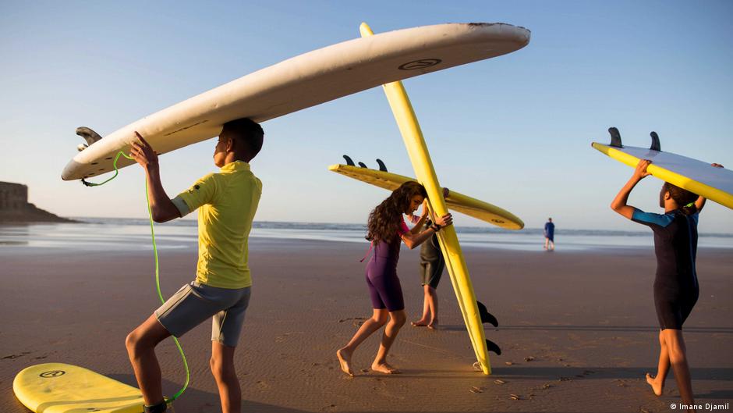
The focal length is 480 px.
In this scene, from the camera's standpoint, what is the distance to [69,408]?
3021mm

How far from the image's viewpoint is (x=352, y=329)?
5.66m

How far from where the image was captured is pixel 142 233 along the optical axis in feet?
95.0

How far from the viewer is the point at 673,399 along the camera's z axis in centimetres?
368

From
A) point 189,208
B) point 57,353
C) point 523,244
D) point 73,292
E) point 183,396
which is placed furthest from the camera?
point 523,244

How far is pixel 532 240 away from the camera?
32.2 metres

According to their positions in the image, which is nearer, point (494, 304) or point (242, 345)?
point (242, 345)

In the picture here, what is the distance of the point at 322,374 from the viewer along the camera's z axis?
4.06 m

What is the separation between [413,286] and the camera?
924 cm

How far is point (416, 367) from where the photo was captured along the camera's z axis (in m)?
4.41

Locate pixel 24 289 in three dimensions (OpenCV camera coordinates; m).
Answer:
(-5.29, 1.28, 7.37)

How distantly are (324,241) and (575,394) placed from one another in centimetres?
2131

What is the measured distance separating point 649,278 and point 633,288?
232cm

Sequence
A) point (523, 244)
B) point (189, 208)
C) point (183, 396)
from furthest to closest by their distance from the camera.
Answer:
point (523, 244)
point (183, 396)
point (189, 208)

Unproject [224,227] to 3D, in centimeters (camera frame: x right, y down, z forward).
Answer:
(-74, 11, 247)

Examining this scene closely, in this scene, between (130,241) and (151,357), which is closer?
(151,357)

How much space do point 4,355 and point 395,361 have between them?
11.7 feet

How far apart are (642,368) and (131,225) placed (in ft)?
166

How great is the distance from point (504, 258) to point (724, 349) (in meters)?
10.9

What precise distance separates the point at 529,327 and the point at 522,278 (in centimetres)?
498

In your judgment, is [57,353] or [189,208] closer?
[189,208]

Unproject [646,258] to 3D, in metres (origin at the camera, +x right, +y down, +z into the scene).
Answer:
(10.57, 1.97, 17.94)

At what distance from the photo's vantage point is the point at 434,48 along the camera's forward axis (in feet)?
7.47
